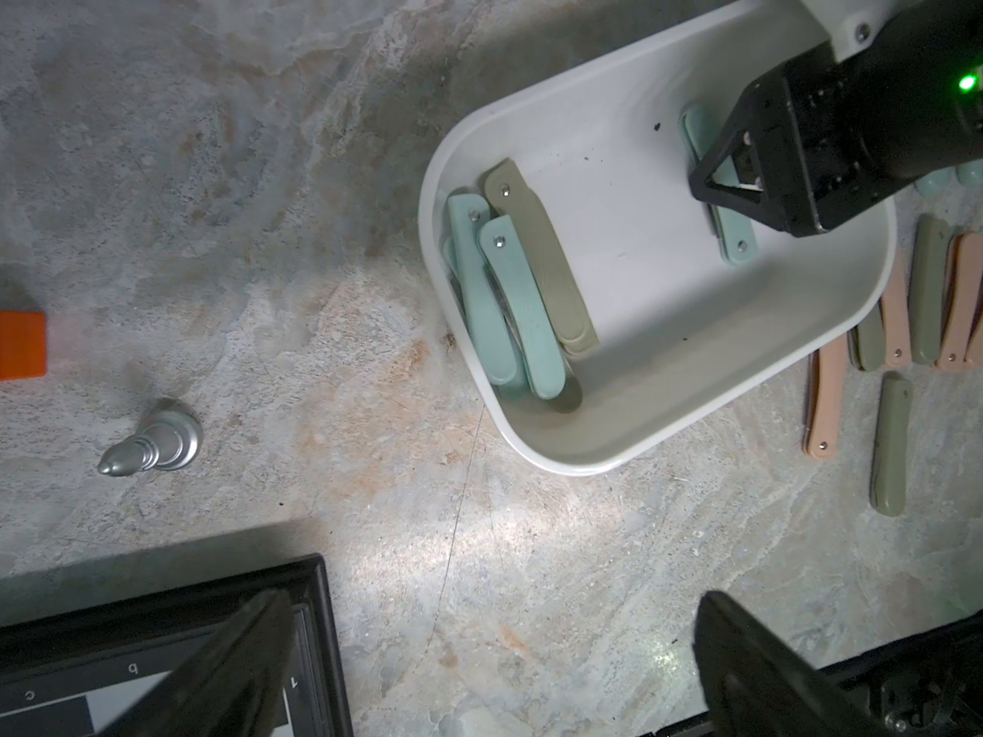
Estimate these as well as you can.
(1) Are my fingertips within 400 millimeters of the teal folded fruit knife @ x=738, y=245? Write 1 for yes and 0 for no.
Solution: 1
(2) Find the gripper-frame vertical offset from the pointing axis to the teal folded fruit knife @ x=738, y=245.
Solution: 38 millimeters up
